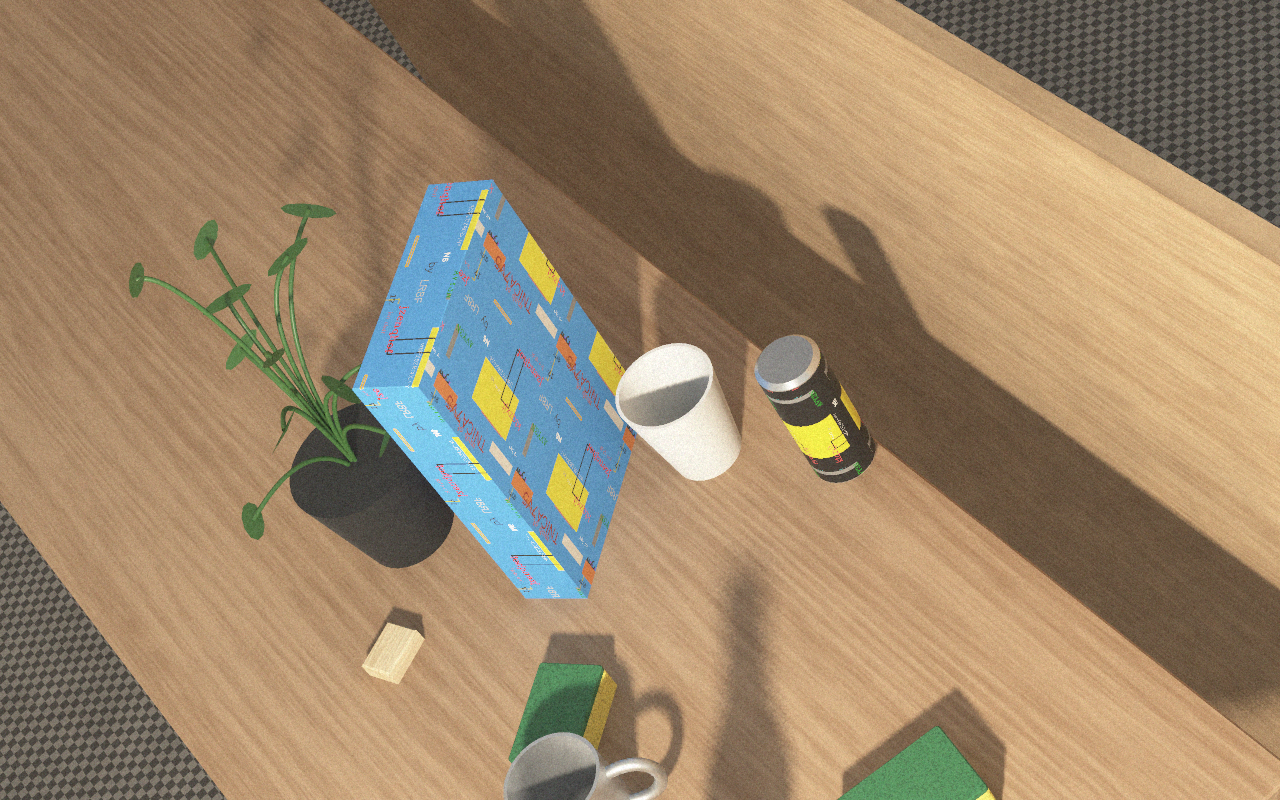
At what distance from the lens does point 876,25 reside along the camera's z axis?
175.2cm

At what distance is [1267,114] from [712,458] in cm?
129.3

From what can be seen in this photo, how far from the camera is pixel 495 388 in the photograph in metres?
1.961

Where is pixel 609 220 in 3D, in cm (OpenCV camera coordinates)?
(-3.7, -21.5, 309.8)

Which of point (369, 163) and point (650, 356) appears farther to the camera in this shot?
point (369, 163)

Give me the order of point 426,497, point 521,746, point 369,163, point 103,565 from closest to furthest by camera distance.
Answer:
point 521,746, point 426,497, point 103,565, point 369,163

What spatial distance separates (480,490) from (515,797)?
0.770 ft

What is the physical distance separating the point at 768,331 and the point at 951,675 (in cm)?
96.8

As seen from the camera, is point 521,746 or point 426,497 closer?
point 521,746

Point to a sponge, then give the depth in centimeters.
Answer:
(566, 704), 198.3 centimeters

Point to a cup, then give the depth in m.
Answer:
(680, 410), 2.120 m

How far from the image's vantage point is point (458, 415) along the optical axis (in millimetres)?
1914

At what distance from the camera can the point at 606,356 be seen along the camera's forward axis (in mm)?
2118

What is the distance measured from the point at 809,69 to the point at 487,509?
41.7 centimetres

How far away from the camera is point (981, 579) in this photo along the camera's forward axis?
1932mm

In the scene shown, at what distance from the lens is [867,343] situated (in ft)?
8.120

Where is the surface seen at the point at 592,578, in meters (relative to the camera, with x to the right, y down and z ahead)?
(-0.038, 0.144, 2.085)

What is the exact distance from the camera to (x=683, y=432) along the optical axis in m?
2.036

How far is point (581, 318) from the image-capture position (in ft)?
6.833
